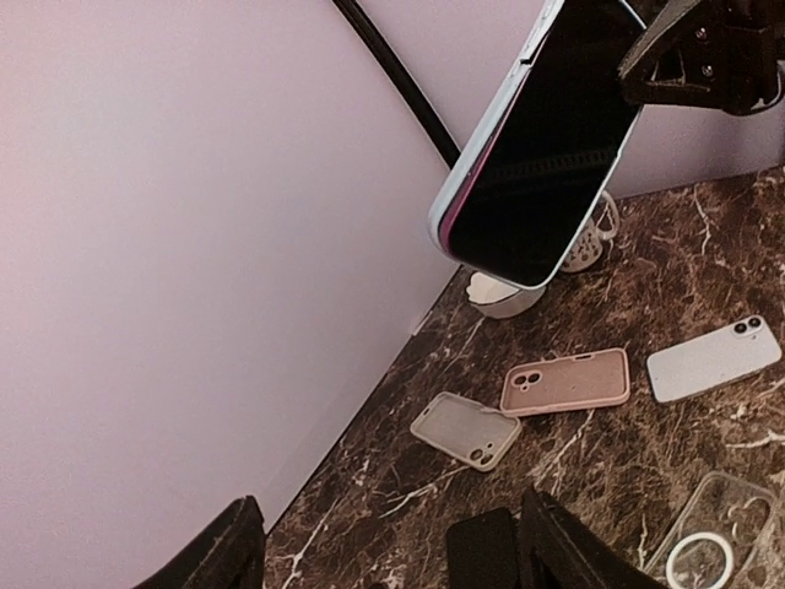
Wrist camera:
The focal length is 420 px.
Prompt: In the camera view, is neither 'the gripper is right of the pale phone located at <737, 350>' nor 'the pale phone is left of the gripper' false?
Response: no

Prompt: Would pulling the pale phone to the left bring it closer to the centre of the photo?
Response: yes

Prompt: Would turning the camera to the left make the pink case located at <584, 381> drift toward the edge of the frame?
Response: yes

